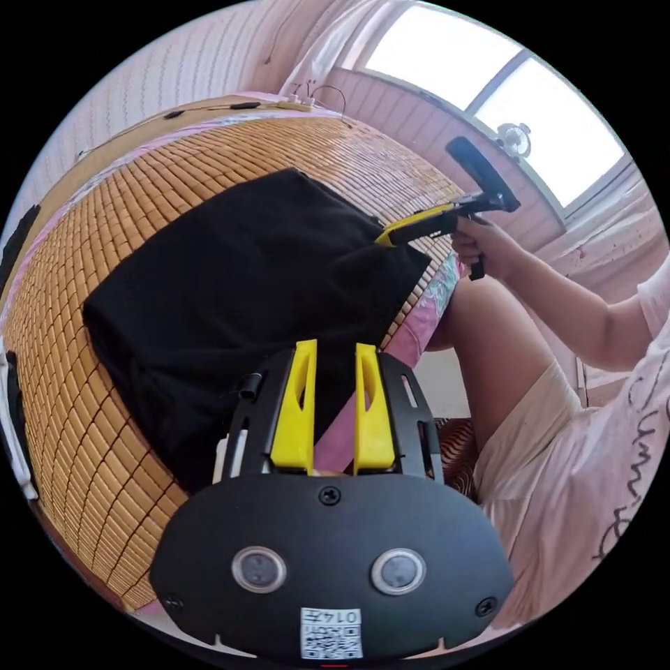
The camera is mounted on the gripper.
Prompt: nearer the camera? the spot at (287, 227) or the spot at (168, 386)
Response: the spot at (168, 386)

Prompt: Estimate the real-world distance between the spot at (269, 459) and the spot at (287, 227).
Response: 328mm

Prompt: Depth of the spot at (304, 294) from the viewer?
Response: 264mm

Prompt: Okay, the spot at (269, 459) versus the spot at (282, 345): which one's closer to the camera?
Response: the spot at (269, 459)

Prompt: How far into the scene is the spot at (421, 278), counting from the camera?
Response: 366mm

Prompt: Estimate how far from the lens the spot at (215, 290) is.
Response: 223mm

